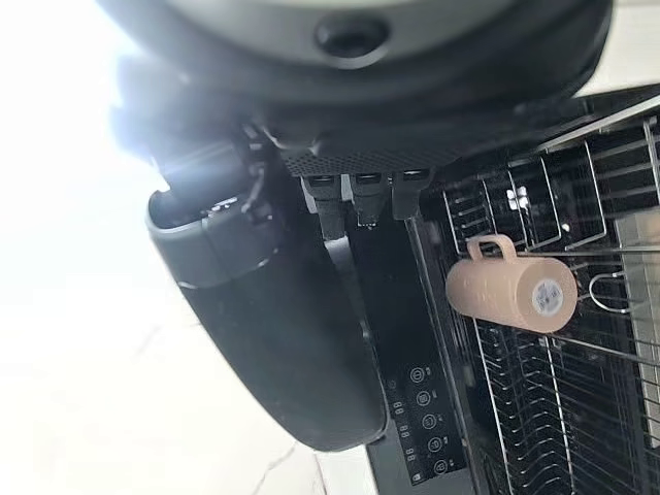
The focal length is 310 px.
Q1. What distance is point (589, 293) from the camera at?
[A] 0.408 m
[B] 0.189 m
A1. A

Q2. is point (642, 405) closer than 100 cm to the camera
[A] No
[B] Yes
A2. B

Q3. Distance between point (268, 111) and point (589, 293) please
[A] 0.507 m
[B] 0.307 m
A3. A

